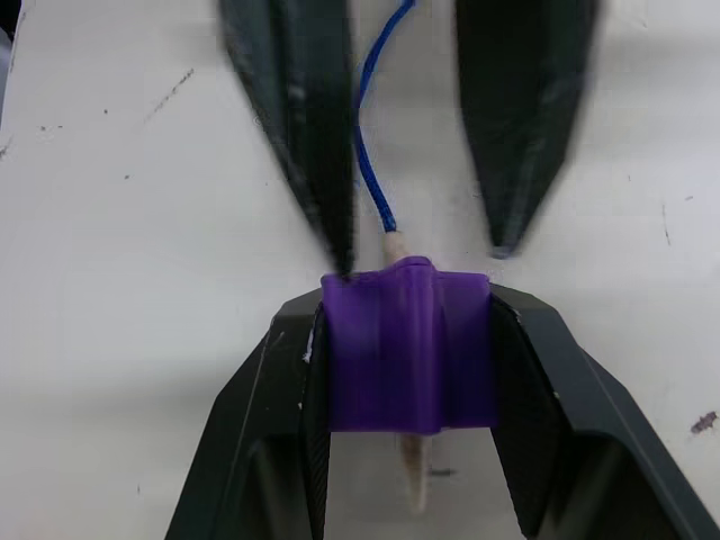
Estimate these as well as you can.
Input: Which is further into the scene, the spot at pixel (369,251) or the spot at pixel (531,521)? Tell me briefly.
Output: The spot at pixel (369,251) is deeper.
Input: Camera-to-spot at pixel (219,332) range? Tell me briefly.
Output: Close to 0.098 m.
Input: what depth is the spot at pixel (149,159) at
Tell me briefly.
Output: I'd estimate 0.110 m.
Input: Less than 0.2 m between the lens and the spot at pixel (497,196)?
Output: yes
